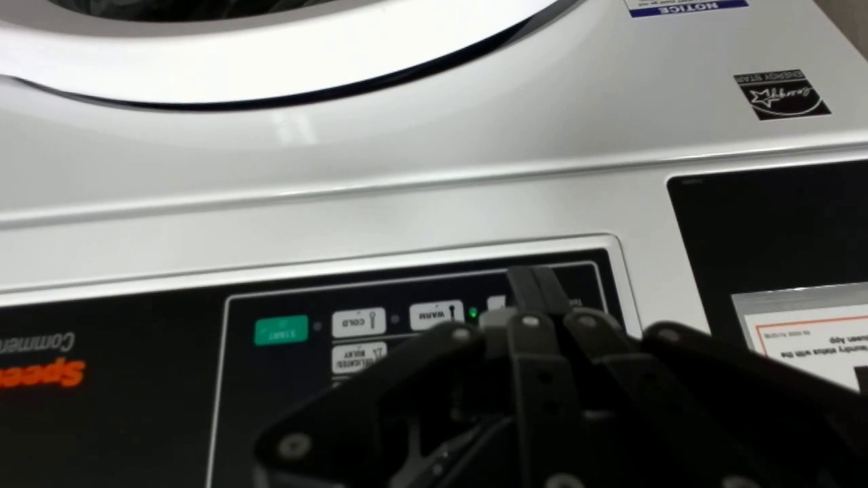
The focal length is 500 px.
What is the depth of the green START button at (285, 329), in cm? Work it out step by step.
Actual size ≈ 2.4 cm
Edge pixels: (254, 332), (308, 327)
Size in pixels = sqrt((308 - 254)^2 + (332 - 327)^2) = 54 px
Depth = focal length * actual size / size in pixels = 500 * 2.4 / 54 = 22.2 cm
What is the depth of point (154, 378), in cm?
21.2
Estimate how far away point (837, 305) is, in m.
0.211
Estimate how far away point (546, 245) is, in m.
0.231
